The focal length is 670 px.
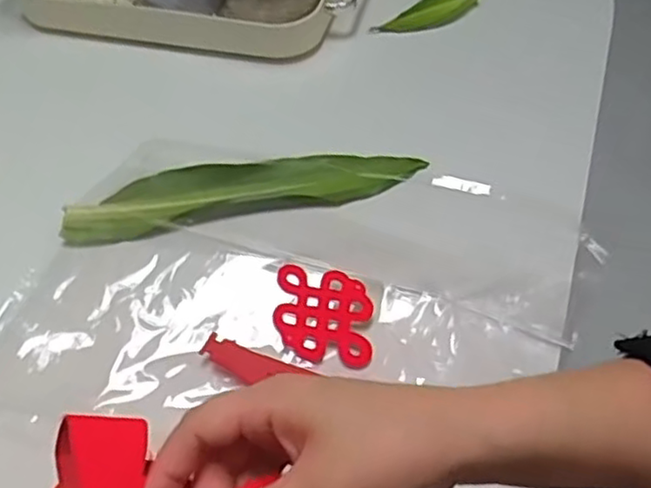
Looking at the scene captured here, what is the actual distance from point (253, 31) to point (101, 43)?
0.175 meters

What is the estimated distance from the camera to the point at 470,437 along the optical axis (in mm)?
250

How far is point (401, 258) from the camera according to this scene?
0.477 metres

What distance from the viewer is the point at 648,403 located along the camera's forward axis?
270 mm

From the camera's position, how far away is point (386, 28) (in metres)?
0.658

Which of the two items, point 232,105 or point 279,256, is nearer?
point 279,256

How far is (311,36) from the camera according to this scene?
2.169 ft

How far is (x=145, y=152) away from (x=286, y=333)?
21.1 cm

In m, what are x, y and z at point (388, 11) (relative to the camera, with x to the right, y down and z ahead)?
(0.072, -0.265, 0.769)

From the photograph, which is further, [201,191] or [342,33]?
[342,33]

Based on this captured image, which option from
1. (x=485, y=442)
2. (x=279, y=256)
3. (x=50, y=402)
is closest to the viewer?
(x=485, y=442)

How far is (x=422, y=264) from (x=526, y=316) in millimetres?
79

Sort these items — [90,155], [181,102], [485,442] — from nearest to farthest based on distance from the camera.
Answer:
[485,442] < [181,102] < [90,155]

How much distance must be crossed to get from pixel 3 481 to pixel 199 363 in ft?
0.422

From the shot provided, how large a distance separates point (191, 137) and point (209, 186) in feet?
0.918

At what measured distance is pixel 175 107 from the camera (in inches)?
29.41

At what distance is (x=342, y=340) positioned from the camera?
17.39 inches

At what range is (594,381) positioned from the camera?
0.279 meters

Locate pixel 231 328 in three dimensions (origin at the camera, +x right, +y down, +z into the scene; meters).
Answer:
(-0.062, 0.056, 0.447)

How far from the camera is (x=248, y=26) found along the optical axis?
62.0 centimetres

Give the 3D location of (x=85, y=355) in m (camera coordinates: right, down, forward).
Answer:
(-0.160, 0.075, 0.449)

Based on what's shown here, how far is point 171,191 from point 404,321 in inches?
8.15

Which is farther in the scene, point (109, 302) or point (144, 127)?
point (144, 127)
